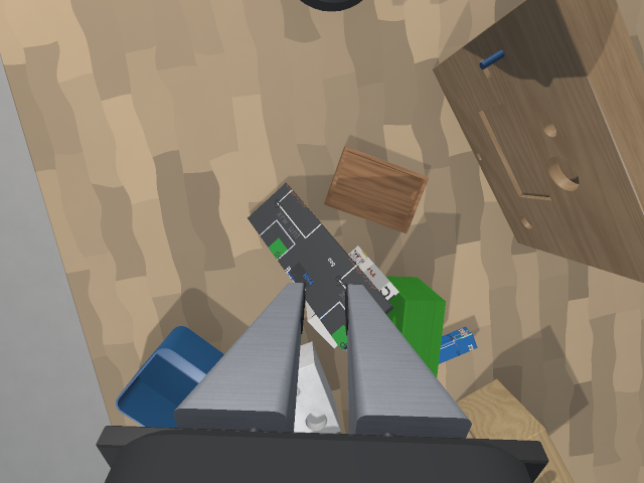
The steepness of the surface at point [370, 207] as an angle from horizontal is 0 deg.
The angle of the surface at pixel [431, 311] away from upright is 90 deg.
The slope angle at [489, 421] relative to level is 90 deg.
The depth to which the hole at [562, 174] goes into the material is 8 millimeters.
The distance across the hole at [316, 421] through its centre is 20 millimeters.
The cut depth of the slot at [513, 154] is 4 millimeters.
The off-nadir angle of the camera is 11 deg.
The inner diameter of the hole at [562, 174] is 26 millimeters.
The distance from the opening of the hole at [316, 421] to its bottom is 9 millimeters.
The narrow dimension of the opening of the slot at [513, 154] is 40 millimeters.
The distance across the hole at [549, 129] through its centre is 11 millimeters.
